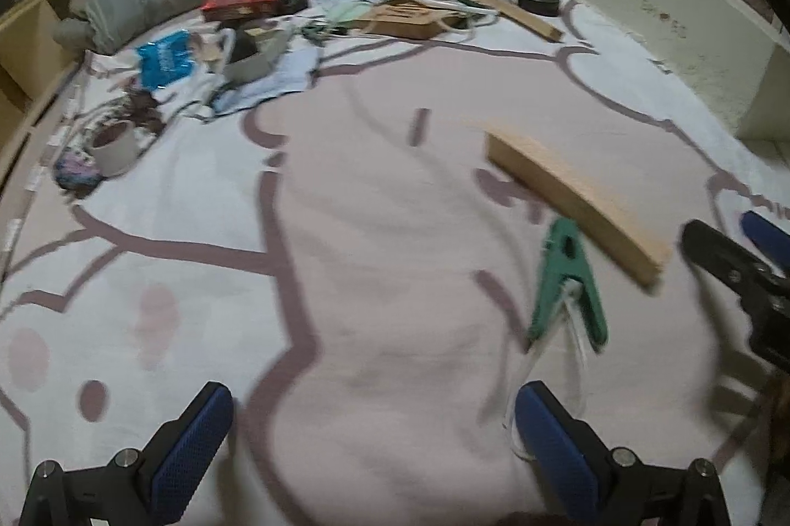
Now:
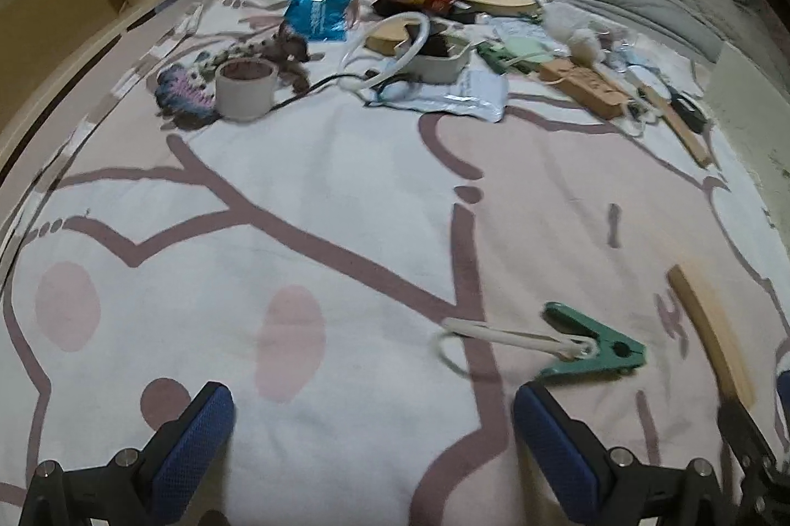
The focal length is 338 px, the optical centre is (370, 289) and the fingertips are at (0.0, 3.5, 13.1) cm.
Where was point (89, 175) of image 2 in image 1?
[24, 260]
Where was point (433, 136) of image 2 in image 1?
[252, 124]
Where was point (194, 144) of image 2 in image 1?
[88, 206]
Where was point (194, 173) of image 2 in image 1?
[91, 229]
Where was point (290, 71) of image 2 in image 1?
[149, 118]
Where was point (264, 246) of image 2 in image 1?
[135, 262]
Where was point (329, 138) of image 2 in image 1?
[173, 162]
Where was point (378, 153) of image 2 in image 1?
[206, 158]
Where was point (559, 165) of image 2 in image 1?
[362, 98]
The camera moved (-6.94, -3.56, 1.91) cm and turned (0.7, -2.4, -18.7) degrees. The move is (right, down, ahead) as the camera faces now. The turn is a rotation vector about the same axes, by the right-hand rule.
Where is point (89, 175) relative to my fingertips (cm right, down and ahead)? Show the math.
Same point in image 1: (24, 260)
Lens distortion: too large to triangulate
Depth by eye ≈ 16.9 cm
Right of the camera ≈ -20.1 cm
Down from the camera ≈ -8.1 cm
From the fingertips = (right, down, depth) - fingertips = (-20.1, -8.1, 16.9) - (0.0, 3.5, 13.1) = (-20.1, -11.6, 3.8) cm
Between the fingers? no
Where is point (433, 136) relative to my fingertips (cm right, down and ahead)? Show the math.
Same point in image 1: (252, 124)
Lens distortion: too large to triangulate
Depth by eye ≈ 18.1 cm
Right of the camera ≈ 3.7 cm
Down from the camera ≈ -8.9 cm
From the fingertips = (right, down, depth) - fingertips = (3.7, -8.9, 18.1) - (0.0, 3.5, 13.1) = (3.7, -12.4, 5.0) cm
Between the fingers? no
